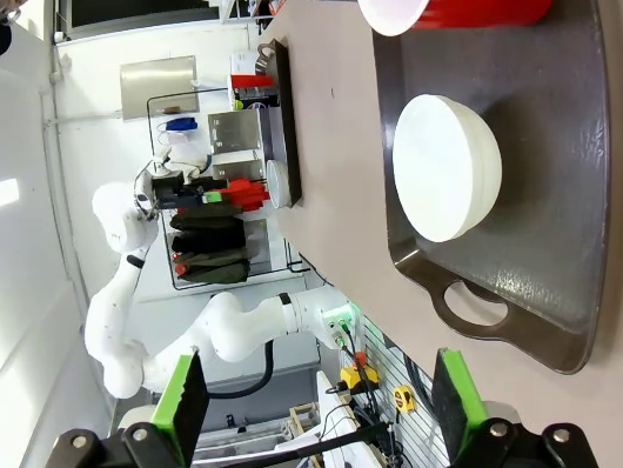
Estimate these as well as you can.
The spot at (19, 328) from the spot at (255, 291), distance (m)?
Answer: 2.65
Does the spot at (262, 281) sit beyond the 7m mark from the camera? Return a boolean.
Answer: false
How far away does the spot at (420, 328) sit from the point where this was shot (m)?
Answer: 0.50
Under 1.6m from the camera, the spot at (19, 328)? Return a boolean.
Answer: false
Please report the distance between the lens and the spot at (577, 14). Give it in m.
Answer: 0.20
